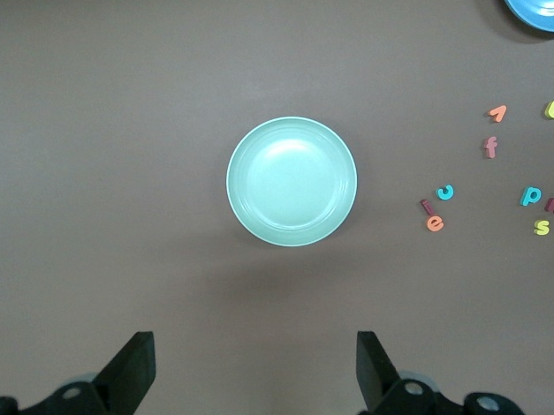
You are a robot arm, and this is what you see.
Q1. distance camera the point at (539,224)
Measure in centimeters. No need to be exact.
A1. ~55 cm

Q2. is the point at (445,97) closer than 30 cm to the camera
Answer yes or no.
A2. No

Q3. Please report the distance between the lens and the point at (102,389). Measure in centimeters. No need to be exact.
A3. ~11 cm

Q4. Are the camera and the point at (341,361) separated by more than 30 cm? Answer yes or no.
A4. Yes

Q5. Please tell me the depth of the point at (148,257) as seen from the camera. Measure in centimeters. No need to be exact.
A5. ~56 cm

